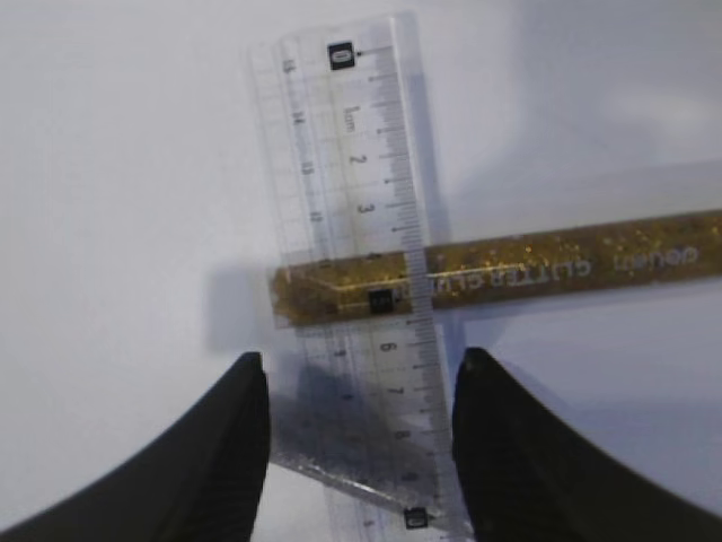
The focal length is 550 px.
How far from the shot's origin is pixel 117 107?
129mm

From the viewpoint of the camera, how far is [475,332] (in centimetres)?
13.1

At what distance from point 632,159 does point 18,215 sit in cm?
14.3

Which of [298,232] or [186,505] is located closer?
[186,505]

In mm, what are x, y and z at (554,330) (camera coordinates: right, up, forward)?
(44, -19, 129)

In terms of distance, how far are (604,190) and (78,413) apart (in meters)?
0.139

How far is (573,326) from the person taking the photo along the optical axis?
12.8cm

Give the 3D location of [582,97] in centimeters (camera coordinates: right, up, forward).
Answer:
(4.7, 3.3, 11.9)

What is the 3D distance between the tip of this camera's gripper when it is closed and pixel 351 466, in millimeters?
25

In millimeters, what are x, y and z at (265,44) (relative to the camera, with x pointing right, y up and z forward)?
(-21, 45, 122)

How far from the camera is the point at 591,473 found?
0.073 metres

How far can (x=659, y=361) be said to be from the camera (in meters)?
0.128

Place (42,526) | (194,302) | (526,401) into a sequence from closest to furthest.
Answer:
(42,526)
(526,401)
(194,302)

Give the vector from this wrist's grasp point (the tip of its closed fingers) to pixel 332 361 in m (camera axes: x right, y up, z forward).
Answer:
(-0.006, -0.001, 0.009)

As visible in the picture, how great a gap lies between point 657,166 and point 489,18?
0.048m

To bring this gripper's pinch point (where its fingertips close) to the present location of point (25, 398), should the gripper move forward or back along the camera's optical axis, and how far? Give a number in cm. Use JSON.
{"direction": "forward", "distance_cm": 2.2}

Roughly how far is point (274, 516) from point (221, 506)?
0.064 meters

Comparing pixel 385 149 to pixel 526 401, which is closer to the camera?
pixel 526 401

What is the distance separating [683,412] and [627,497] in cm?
7.5

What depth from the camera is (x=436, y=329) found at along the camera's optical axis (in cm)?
13.1

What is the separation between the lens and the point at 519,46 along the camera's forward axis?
119 mm

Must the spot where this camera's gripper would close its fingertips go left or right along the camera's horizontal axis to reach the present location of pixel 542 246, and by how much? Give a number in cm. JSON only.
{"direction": "right", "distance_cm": 3.8}

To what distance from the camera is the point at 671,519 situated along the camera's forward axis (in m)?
0.062

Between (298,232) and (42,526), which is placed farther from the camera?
(298,232)

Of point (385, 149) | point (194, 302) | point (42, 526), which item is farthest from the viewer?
point (194, 302)

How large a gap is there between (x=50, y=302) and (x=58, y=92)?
2.00 inches

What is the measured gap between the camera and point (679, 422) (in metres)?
0.129
